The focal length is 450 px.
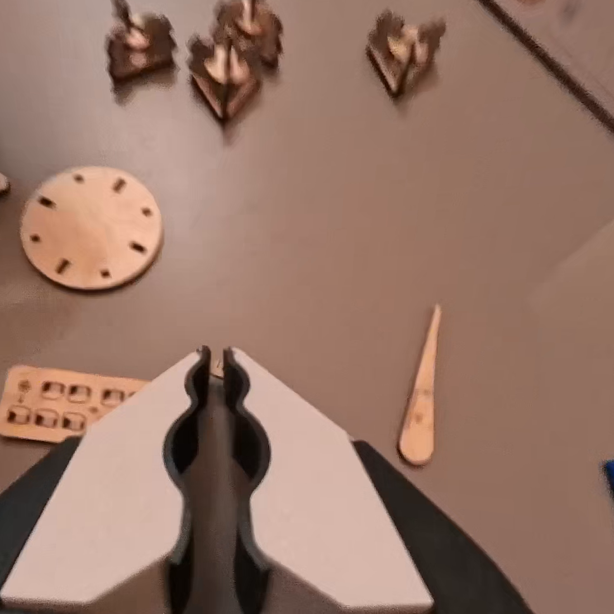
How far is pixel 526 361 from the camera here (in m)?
0.187

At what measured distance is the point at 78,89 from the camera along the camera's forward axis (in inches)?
7.77

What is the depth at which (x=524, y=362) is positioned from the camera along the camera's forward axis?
0.614 feet

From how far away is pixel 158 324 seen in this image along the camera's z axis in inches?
6.28

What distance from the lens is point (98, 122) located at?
0.631 feet

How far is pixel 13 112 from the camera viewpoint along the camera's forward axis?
0.185m

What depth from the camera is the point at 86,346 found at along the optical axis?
149mm

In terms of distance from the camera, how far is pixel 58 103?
0.192 meters

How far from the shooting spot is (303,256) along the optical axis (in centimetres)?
18.6
